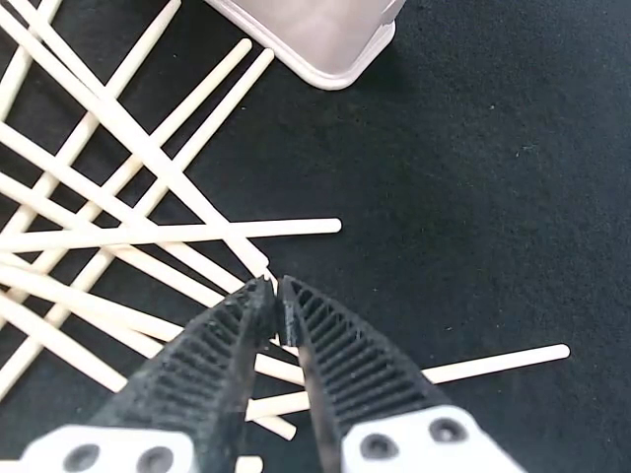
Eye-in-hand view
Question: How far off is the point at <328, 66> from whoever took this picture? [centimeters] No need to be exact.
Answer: Measured from the camera, the point at <328, 66> is 21 cm away.

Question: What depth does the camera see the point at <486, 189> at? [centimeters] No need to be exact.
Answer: In camera coordinates, the point at <486, 189> has a depth of 22 cm.

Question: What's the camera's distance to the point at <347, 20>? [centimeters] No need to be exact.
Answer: The camera is separated from the point at <347, 20> by 18 cm.

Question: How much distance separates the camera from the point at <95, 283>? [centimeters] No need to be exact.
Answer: Relative to the camera, the point at <95, 283> sits at a depth of 16 cm.

